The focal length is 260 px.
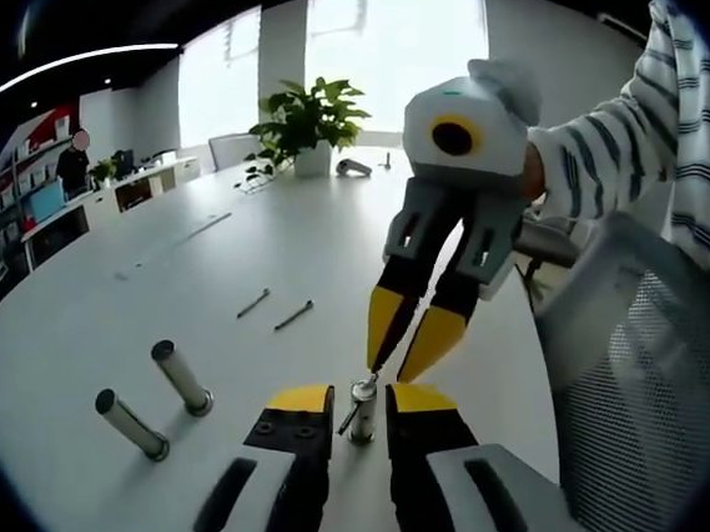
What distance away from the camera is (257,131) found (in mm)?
751

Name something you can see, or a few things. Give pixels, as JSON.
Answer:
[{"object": "thin cotter pin", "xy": [350, 415]}]

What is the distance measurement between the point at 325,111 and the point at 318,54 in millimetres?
2079

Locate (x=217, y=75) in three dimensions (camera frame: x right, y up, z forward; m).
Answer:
(-1.814, 2.534, 2.471)

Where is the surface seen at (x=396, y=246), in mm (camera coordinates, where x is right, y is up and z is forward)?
(26, 12, 163)

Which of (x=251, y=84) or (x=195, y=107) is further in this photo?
(x=195, y=107)

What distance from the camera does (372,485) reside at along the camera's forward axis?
0.121 metres

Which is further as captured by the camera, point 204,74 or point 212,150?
point 204,74

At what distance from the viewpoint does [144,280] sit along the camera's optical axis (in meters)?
0.308

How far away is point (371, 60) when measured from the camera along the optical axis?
1926mm

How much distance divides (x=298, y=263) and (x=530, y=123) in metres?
0.310

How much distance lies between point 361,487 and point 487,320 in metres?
0.206

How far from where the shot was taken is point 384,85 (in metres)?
2.020

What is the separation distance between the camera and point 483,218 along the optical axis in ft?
0.474

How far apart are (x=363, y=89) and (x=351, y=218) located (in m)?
2.254

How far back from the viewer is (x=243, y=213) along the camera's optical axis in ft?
1.775

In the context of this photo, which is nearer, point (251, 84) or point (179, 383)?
point (179, 383)

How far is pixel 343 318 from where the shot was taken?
0.260 m
